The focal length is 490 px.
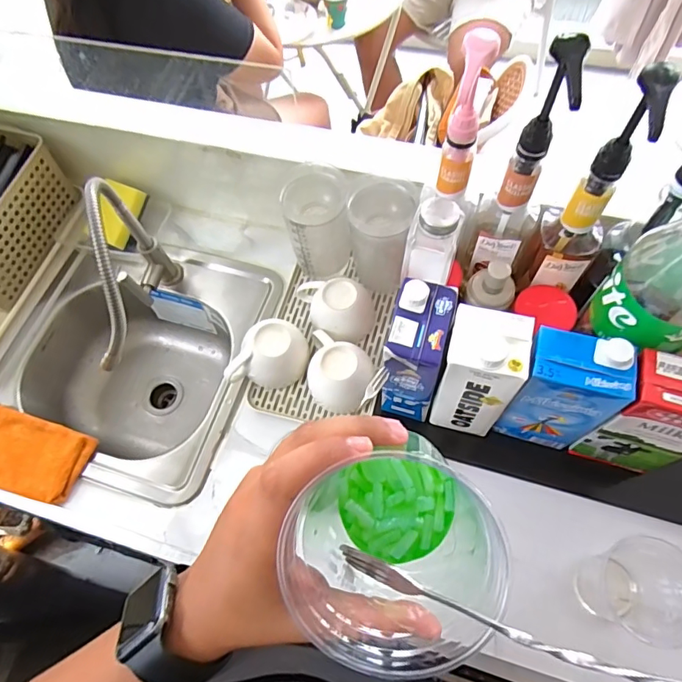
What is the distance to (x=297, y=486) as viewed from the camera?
0.688 feet

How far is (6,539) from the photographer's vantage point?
49.67 inches

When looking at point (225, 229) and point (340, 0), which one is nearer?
point (225, 229)

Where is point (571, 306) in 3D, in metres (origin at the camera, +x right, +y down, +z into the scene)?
(0.278, -0.042, 0.591)

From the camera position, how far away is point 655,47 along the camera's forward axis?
1.569 m

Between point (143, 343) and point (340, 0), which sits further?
point (340, 0)

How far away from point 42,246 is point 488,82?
39.18 inches

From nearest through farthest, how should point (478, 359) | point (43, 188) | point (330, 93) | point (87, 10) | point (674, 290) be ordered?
point (478, 359), point (674, 290), point (43, 188), point (87, 10), point (330, 93)

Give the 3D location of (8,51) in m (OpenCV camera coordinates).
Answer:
(-0.729, -0.635, 1.074)

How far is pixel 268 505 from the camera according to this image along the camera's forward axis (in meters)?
0.213

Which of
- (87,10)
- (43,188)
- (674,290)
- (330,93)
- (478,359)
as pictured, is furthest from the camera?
(330,93)

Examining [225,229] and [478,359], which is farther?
[225,229]

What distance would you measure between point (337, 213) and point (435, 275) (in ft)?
0.468

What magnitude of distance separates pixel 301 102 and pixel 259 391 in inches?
37.43

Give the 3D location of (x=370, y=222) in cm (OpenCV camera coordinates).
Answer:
(3.8, -15.4, 63.5)

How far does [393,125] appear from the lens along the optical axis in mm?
1195

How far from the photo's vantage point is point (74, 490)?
2.113 ft

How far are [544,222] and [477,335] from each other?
0.586 ft

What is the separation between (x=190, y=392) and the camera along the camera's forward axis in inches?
32.88

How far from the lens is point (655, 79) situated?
38.1 cm

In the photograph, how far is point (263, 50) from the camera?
1040mm

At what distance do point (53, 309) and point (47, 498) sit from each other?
29.6cm

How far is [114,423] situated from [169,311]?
207mm
